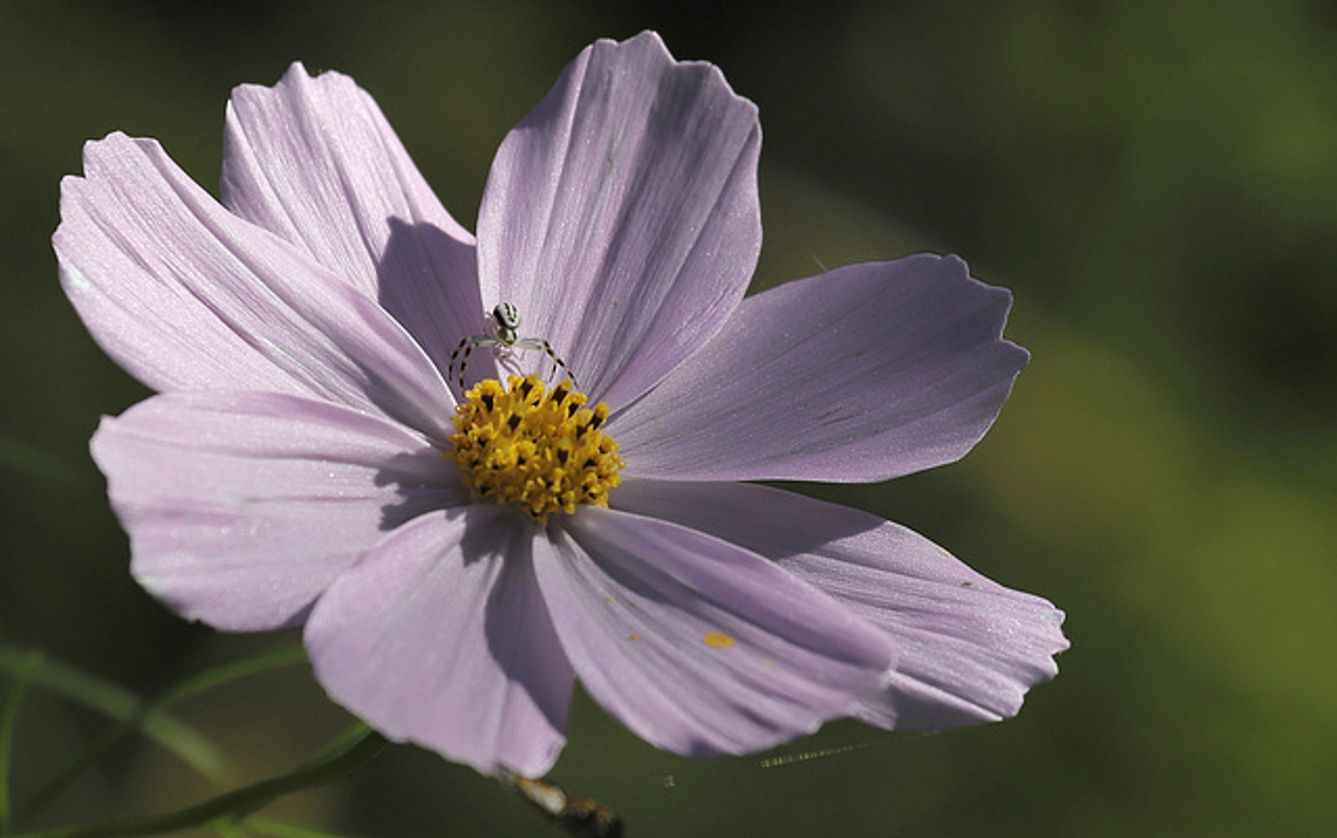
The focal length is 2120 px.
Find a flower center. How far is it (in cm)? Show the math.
Pixel: (533, 446)
Opposite edges: (456, 421), (621, 479)
Size in pixels = √((621 - 456)² + (479 - 421)²) = 175 px
True size ≈ 1.2 cm
Distance = focal length × true size / size in pixels = 2120 × 1.2 / 175 = 14.5 cm
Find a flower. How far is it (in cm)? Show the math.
Pixel: (481, 469)
Opposite edges: (63, 268), (1058, 619)
Size in pixels = √((1058 - 63)² + (619 - 268)²) = 1055 px
True size ≈ 7.3 cm
Distance = focal length × true size / size in pixels = 2120 × 7.3 / 1055 = 14.7 cm
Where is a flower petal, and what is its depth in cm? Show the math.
Pixel: (893, 594)
Opposite edges: (629, 481), (1039, 682)
Size in pixels = √((1039 - 629)² + (682 - 481)²) = 457 px
True size ≈ 3.1 cm
Distance = focal length × true size / size in pixels = 2120 × 3.1 / 457 = 14.4 cm
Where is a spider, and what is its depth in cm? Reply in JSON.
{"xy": [502, 341], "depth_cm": 15.3}
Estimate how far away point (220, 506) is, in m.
0.128
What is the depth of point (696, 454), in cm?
15.4
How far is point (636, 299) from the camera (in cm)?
16.1
